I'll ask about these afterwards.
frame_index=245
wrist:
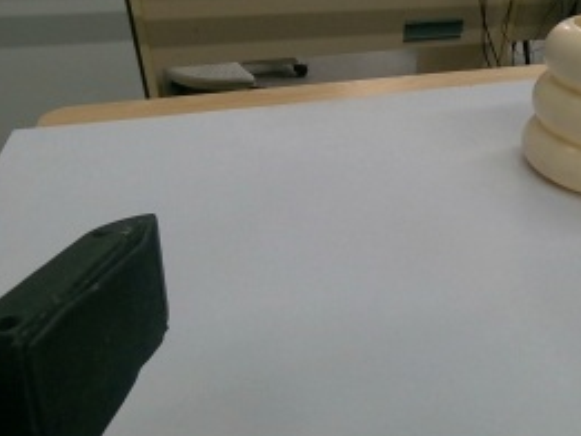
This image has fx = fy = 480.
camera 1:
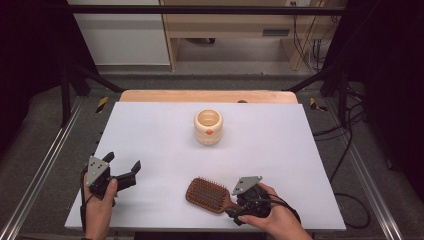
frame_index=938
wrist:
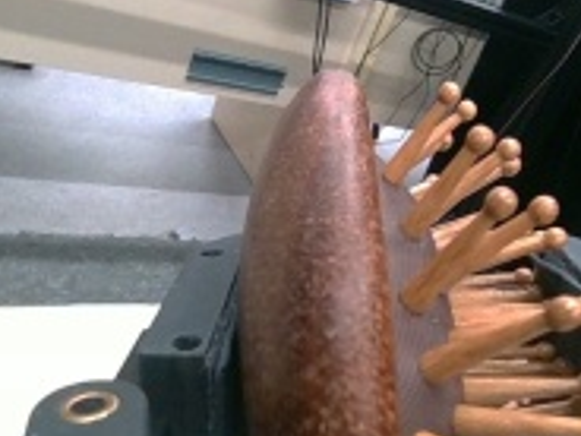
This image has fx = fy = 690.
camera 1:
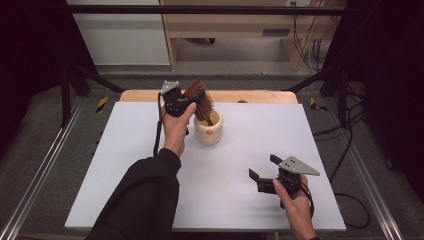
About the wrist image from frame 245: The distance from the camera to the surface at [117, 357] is 7.8 cm.
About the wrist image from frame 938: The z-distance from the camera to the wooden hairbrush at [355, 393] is 6.9 cm.
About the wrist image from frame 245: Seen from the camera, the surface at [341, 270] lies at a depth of 25.2 cm.
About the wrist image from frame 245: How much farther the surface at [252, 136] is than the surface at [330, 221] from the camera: 9.4 cm.
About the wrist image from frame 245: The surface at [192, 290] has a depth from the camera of 24.5 cm.
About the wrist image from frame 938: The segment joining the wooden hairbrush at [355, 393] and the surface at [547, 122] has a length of 134.7 cm.
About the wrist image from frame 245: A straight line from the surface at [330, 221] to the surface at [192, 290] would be 9.0 cm long.
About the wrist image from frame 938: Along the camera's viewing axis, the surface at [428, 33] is 154.5 cm out.
